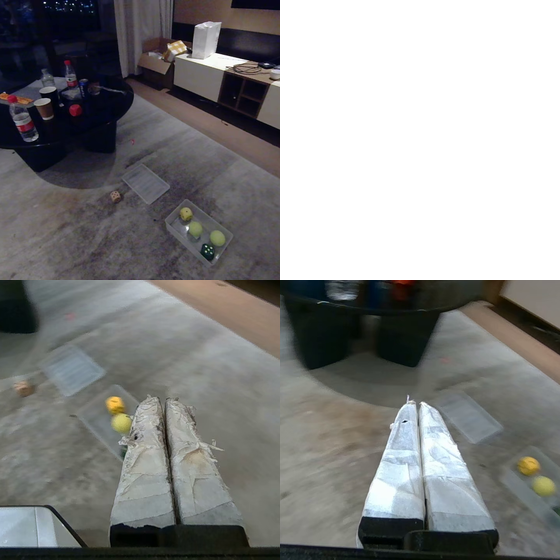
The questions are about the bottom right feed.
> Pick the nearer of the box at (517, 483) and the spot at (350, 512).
Between the box at (517, 483) and the spot at (350, 512), the one that comes first in depth is the spot at (350, 512).
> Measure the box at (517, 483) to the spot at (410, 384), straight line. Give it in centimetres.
The 3D distance between the box at (517, 483) and the spot at (410, 384) comes to 62.0 centimetres.
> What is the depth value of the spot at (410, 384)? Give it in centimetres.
The spot at (410, 384) has a depth from the camera of 120.7 centimetres.
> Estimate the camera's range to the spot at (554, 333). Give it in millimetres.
Seen from the camera, the spot at (554, 333) lies at a depth of 1934 millimetres.
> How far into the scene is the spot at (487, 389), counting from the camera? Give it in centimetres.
The distance between the lens and the spot at (487, 389) is 131.5 centimetres.
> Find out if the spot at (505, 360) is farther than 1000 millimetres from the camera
Yes
